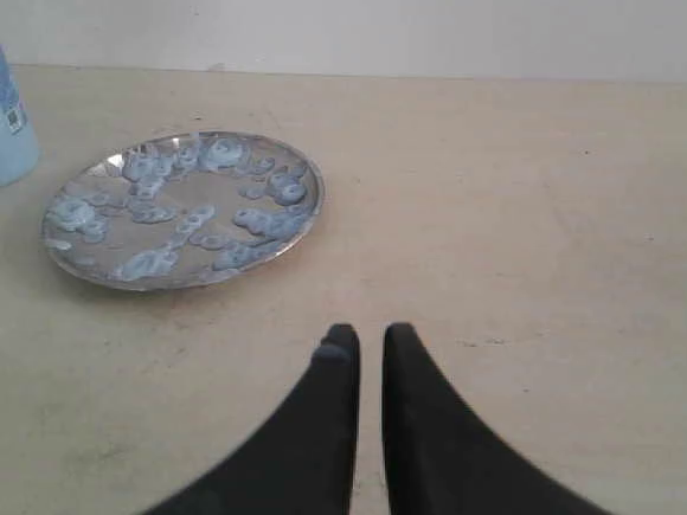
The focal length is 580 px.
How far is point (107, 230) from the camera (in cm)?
42.7
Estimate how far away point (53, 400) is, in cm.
31.3
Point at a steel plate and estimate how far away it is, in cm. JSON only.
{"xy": [184, 210], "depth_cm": 45.0}
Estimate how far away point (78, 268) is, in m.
0.381
